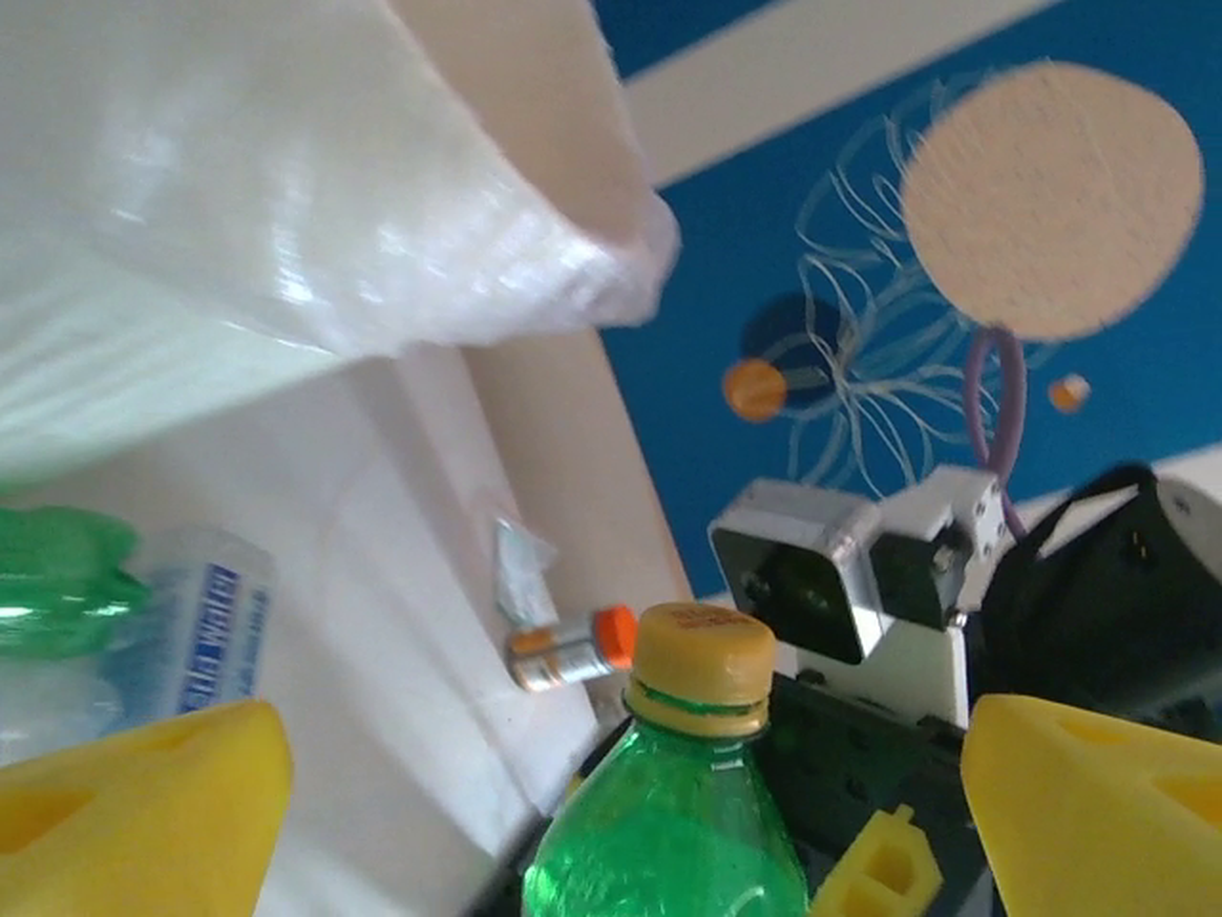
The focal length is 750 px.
<question>The location of the bottle at (673,831): how do I move the yellow cap at (701,663) there, using the camera's left/right, up/down and forward/back? (in centimeters)</question>
<answer>left: 0.5, down: 3.6, forward: 0.3</answer>
<question>Is the yellow cap at (701,663) too wide to grasp if the fingers open to 1 cm?</question>
<answer>yes</answer>
